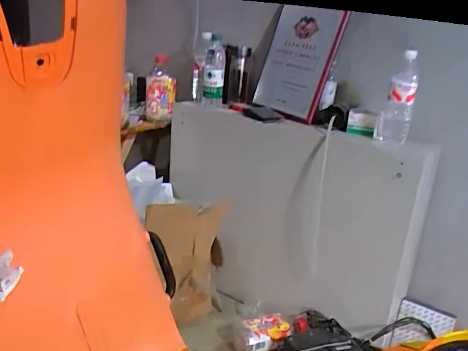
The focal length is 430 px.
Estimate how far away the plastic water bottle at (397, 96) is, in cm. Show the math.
Opposite edges: (414, 48), (388, 142)
Real size ≈ 24.2 cm
Size in pixels = √((414 - 388)² + (142 - 48)²) = 98 px
Depth = focal length × real size / size in pixels = 430 × 24.2 / 98 = 106.2 cm
